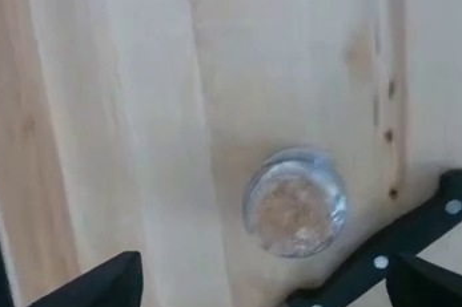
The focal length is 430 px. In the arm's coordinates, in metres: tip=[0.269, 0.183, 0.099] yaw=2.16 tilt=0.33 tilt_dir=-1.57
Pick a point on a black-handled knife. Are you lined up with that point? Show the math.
Black-handled knife: at (312, 306)
Going straight down, the gripper lands at: (292, 223)
Error right in the image ≈ 0.006 m
Error up in the image ≈ -0.054 m
Image right, in the arm's axes = (cos(yaw), sin(yaw)) = (cos(2.16), sin(2.16)) = (-0.556, 0.831)
Image up, in the arm's axes = (-sin(yaw), cos(yaw)) = (-0.831, -0.556)
Move = error right × image right + error up × image up = 0.006 × (-0.556, 0.831) + (-0.054) × (-0.831, -0.556) = (0.042, 0.035) m
Goal = tip + move = (0.269, 0.183) + (0.042, 0.035) = (0.311, 0.218) m
Distance to move = √(0.042² + 0.035²) = 0.055 m
Lined up (within 0.02 m)? 0.055 ≥ 0.02, so no
